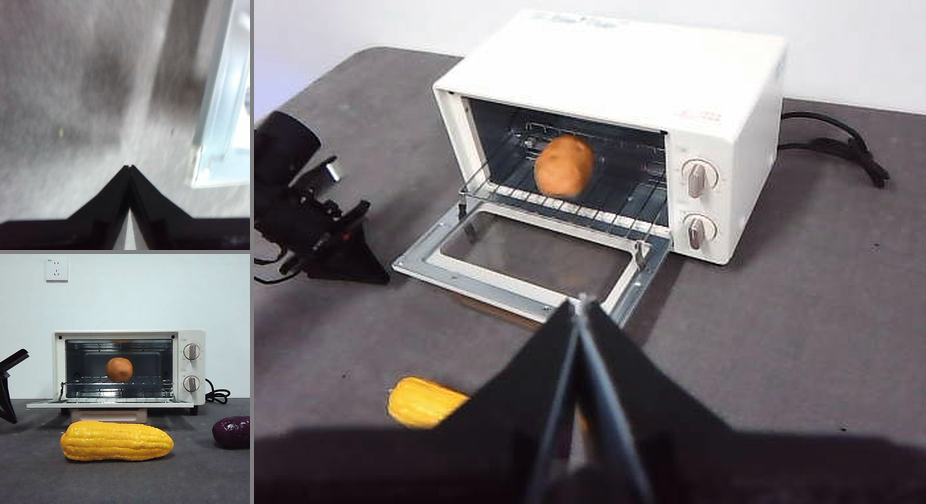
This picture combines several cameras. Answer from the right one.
How wide do my fingers need to spread to hold the potato at (563, 163)? Roughly is fine.
Answer:
Approx. 67 mm.
distance camera the long yellow corn cob at (422, 402)
Roughly is fine.
Answer:
Approx. 565 mm.
What distance is the potato at (563, 163) from the camera at? Roughly is fine.
Answer:
Approx. 682 mm.
If I'm looking through this camera, how far away is the oven at (653, 69)? Roughly is fine.
Answer:
Approx. 659 mm.
